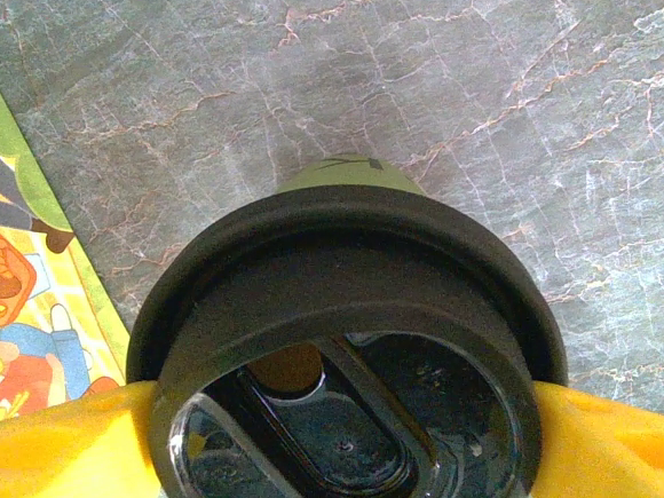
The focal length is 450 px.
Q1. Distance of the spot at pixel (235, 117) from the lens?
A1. 18 centimeters or so.

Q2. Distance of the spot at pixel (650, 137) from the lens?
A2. 17 centimeters or so.

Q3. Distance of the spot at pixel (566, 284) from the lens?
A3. 20 centimeters or so.

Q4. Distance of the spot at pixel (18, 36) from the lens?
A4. 17 centimeters or so.

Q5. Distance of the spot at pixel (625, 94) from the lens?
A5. 17 centimeters or so.

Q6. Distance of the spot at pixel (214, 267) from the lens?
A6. 9 centimeters or so.

